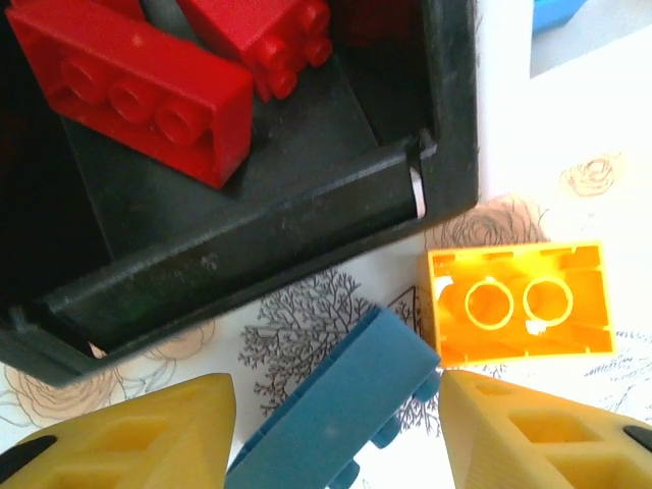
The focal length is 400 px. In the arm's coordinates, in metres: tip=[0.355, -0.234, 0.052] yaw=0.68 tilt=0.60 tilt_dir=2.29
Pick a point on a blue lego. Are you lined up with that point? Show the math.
Blue lego: at (342, 408)
Going straight down, the gripper lands at: (337, 386)
Error right in the image: about 0.001 m
Error up in the image: about -0.005 m
Image right, in the arm's axes = (cos(yaw), sin(yaw)) = (cos(0.68), sin(0.68)) = (0.778, 0.629)
Image up, in the arm's axes = (-sin(yaw), cos(yaw)) = (-0.629, 0.778)
Move = error right * image right + error up * image up = 0.001 * (0.778, 0.629) + (-0.005) * (-0.629, 0.778) = (0.004, -0.003) m
Goal = tip + move = (0.355, -0.234) + (0.004, -0.003) = (0.359, -0.237) m
Length of the move = sqrt(0.004^2 + (-0.003)^2) = 0.005 m
Lined up (within 0.02 m)? 0.005 < 0.02, so yes
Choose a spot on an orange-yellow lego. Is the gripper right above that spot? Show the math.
Orange-yellow lego: at (524, 301)
Going straight down, the gripper lands at: (337, 386)
Error right in the image: about 0.051 m
Error up in the image: about 0.020 m
Image right, in the arm's axes = (cos(yaw), sin(yaw)) = (cos(0.68), sin(0.68)) = (0.778, 0.629)
Image up, in the arm's axes = (-sin(yaw), cos(yaw)) = (-0.629, 0.778)
Move = error right * image right + error up * image up = 0.051 * (0.778, 0.629) + 0.020 * (-0.629, 0.778) = (0.027, 0.048) m
Goal = tip + move = (0.355, -0.234) + (0.027, 0.048) = (0.382, -0.186) m
Length of the move = sqrt(0.027^2 + 0.048^2) = 0.055 m
Lined up (within 0.02 m)? 0.055 >= 0.02, so no
